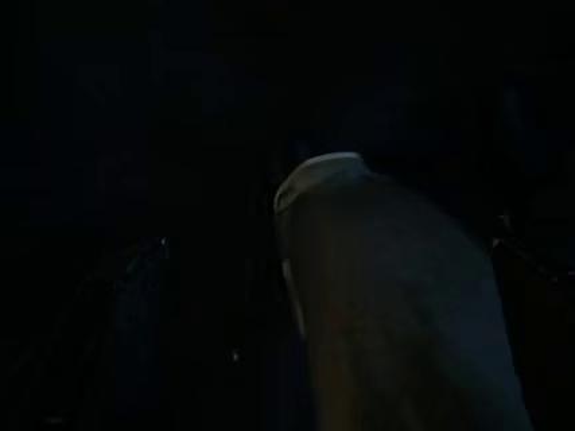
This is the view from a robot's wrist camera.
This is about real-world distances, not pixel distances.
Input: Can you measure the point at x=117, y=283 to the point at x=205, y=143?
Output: 0.532 m
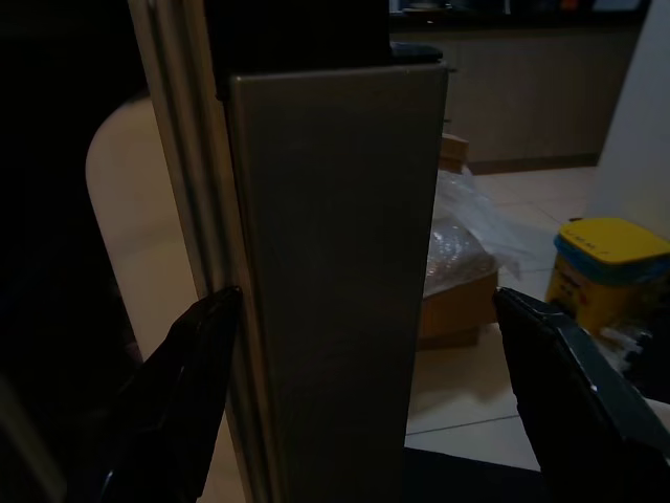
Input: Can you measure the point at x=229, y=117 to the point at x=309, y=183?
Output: 0.023 m
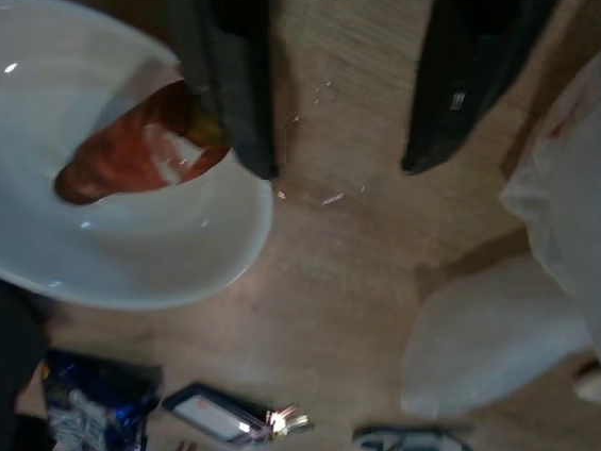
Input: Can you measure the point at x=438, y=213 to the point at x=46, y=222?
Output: 0.218 m
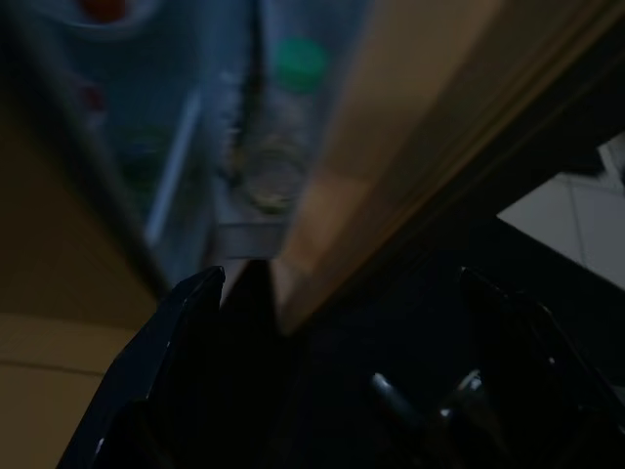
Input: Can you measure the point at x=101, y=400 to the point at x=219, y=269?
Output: 0.049 m
